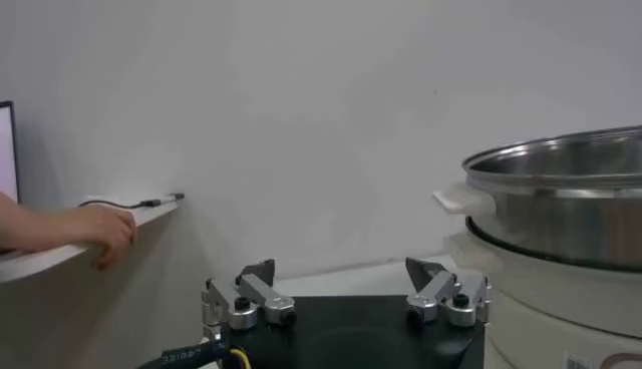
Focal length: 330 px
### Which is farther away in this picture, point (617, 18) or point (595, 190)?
Point (617, 18).

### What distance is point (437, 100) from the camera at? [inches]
Around 24.6 inches.

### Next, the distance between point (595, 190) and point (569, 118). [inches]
Around 18.9 inches.

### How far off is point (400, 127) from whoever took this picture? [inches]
Around 25.1 inches.

